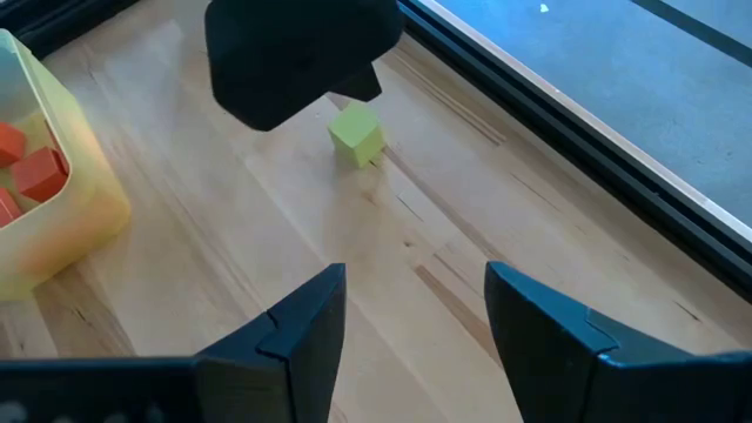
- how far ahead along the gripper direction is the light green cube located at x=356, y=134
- 17.7 cm.
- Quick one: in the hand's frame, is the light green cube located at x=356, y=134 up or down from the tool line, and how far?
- Up by 1.2 cm.
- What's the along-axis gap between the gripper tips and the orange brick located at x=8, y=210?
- 17.7 cm.
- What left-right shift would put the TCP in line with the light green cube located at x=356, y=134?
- Left by 2.9 cm.
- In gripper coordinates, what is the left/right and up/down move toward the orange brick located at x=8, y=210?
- Left by 30.0 cm, then down by 4.6 cm.
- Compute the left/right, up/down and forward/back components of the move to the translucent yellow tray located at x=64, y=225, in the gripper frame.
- Left by 22.3 cm, then down by 4.0 cm, then forward by 13.6 cm.
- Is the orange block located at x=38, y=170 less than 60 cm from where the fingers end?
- Yep.
